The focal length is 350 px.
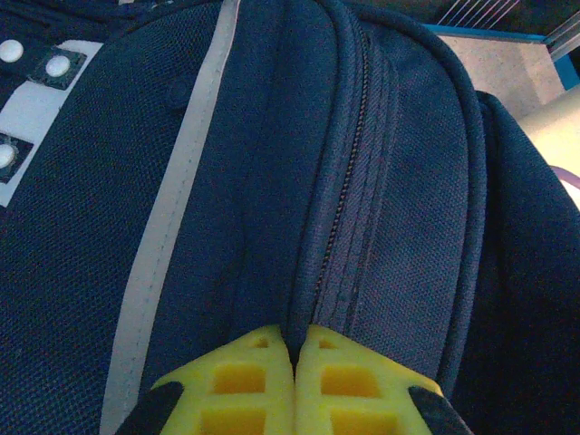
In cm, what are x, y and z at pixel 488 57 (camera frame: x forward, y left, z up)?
(54.6, -31.1, 25.0)

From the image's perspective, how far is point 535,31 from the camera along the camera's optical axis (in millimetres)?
612

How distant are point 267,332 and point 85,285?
6.0cm

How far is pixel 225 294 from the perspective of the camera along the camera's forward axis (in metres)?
0.107

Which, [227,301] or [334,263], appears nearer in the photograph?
[334,263]

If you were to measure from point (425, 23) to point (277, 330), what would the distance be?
1.937 feet

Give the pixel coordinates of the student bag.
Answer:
[227,181]

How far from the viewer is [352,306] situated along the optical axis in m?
0.090

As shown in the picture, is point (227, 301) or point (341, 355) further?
point (227, 301)

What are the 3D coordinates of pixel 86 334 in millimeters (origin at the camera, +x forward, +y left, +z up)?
(101, 59, -34)

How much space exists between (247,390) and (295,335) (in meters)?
0.015

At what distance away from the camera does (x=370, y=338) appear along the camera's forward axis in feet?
0.315

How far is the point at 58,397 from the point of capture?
96 millimetres

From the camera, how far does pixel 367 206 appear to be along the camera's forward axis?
0.088 metres

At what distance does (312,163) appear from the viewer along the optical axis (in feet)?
0.278

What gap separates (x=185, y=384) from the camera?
2.49 inches

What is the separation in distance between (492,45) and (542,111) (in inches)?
7.36

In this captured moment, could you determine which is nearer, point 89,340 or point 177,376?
point 177,376
